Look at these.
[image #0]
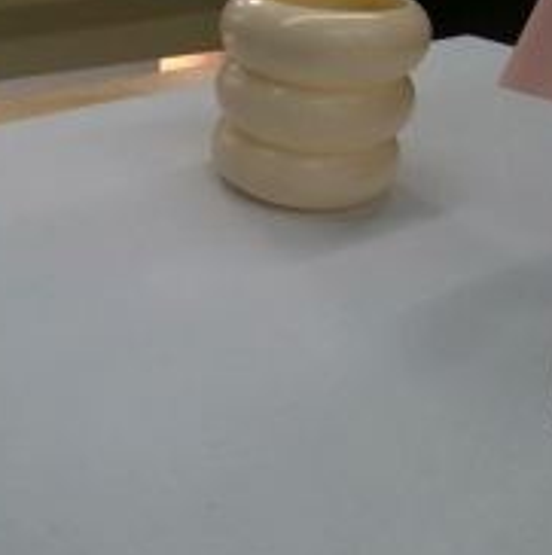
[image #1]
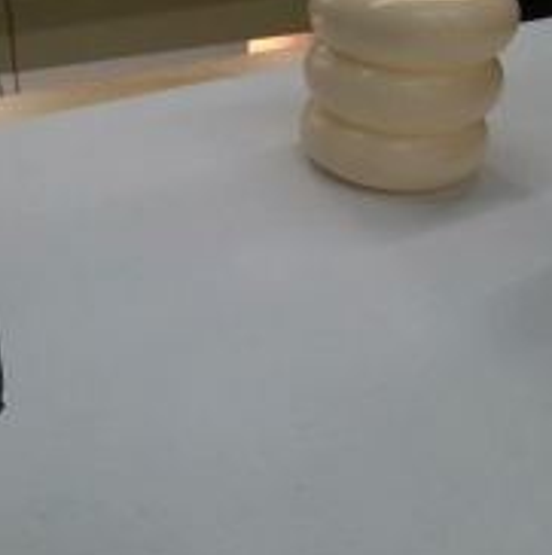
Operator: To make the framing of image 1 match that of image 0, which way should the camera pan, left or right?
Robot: right
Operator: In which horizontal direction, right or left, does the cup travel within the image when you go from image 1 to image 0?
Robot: left
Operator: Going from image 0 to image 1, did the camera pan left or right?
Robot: left
